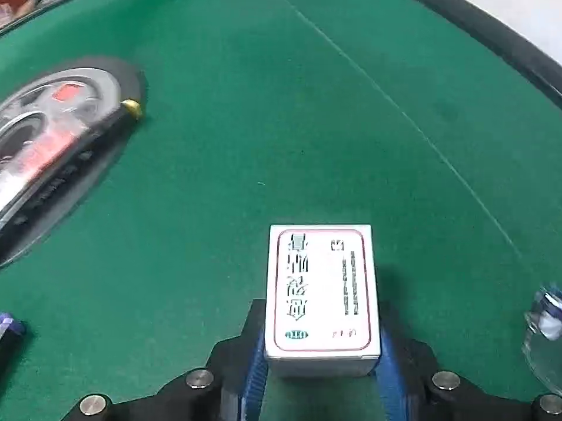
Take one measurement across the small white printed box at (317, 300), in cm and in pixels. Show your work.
Physical size: about 3.3 cm
Endpoints: (266, 300), (377, 300)
Apparent size = 377 - 266 = 111 px
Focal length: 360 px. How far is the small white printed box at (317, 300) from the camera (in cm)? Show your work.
Distance from the camera = focal length * physical size / apparent size = 360 * 3.3 / 111 = 10.7 cm
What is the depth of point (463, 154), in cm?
19.0
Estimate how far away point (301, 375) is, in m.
0.112
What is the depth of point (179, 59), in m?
0.252
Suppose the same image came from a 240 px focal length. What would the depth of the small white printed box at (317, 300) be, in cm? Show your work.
Distance from the camera = focal length * physical size / apparent size = 240 * 3.3 / 111 = 7.1 cm
